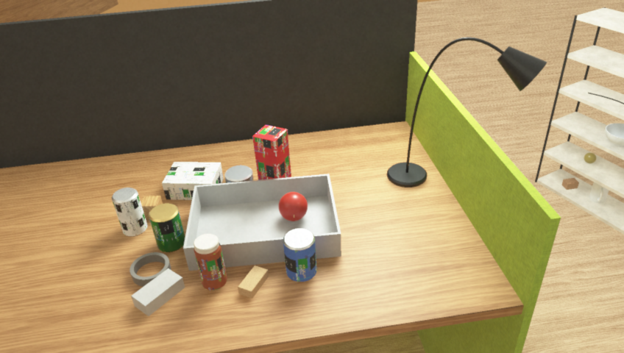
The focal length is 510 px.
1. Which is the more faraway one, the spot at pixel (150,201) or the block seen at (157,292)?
spot at pixel (150,201)
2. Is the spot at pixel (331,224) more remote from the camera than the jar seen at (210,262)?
yes
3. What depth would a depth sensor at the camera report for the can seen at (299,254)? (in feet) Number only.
3.8
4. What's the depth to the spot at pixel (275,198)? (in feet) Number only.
4.9
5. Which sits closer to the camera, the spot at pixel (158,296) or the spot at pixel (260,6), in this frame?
spot at pixel (158,296)
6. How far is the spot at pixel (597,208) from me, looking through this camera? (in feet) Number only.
8.5
